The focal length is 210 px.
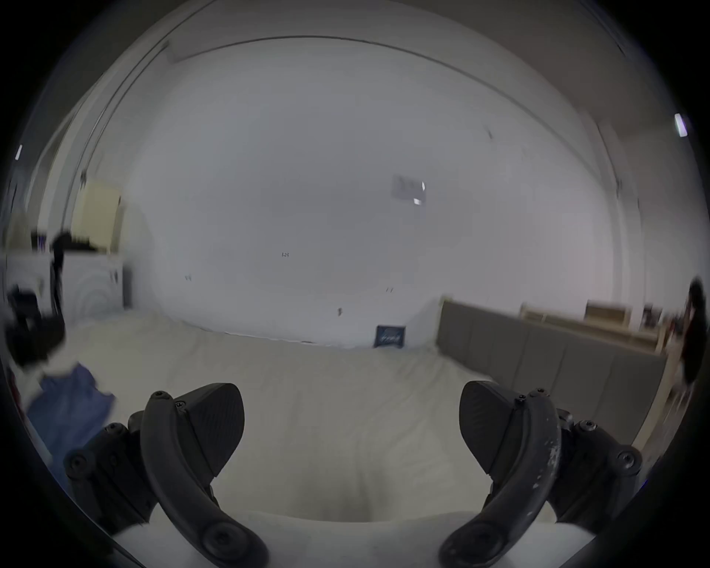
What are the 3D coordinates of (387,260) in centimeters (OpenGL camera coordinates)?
(18.5, 13.6, -119.3)

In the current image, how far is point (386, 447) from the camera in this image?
14.85 inches

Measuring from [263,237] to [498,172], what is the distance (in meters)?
1.787

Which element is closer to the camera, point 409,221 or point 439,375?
point 439,375

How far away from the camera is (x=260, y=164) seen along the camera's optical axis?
41.59 inches

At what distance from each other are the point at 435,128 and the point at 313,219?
113.2cm

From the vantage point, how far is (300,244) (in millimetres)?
1123

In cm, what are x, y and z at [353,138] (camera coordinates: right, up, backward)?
(-1.2, 92.4, -111.9)

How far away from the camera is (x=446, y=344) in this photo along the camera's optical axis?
100.7 centimetres

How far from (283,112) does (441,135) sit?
3.682ft

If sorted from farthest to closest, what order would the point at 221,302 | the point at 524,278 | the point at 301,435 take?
the point at 524,278 → the point at 221,302 → the point at 301,435

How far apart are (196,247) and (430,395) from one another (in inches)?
55.94

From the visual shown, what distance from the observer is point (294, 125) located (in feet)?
3.483

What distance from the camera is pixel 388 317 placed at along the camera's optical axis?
1210 millimetres

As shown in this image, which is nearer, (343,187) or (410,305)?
(343,187)

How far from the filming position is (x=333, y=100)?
1.080 m

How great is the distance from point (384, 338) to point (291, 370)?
642 millimetres

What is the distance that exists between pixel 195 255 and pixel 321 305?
0.856 m

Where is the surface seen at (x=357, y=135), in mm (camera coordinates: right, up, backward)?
(16, 946, -1121)

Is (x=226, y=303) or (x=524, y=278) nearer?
(x=226, y=303)

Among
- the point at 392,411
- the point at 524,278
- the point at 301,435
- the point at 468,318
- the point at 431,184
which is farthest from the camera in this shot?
the point at 524,278

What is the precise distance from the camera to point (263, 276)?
1.105m

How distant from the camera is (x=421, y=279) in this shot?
1224 mm
